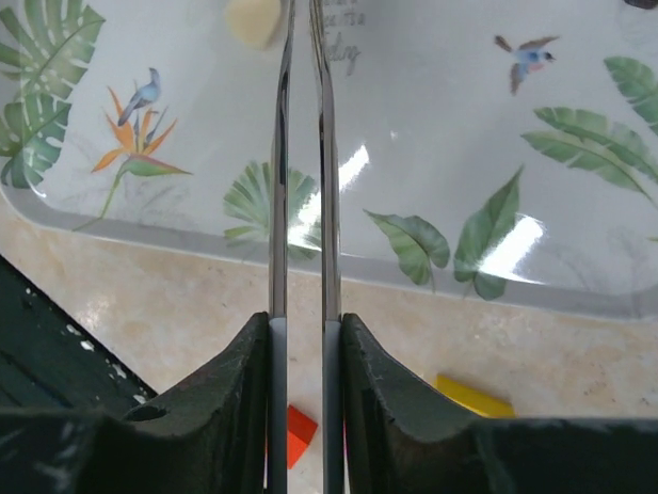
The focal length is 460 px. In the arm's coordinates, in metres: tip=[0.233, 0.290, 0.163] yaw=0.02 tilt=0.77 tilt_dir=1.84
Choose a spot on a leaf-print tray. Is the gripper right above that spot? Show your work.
Leaf-print tray: at (551, 130)
Going straight down, the gripper lands at: (363, 265)
Error right in the image: about 0.100 m
Error up in the image: about 0.076 m
Image right, in the arm's axes = (cos(yaw), sin(yaw)) = (cos(0.02), sin(0.02)) = (1.000, 0.020)
Image up, in the arm's axes = (-sin(yaw), cos(yaw)) = (-0.020, 1.000)
Move = error right * image right + error up * image up = 0.100 * (1.000, 0.020) + 0.076 * (-0.020, 1.000) = (0.098, 0.078) m
Goal = tip + move = (0.233, 0.290) + (0.098, 0.078) = (0.331, 0.368) m
Length of the move = sqrt(0.098^2 + 0.078^2) = 0.125 m
Lined up (within 0.02 m)? 0.125 >= 0.02, so no
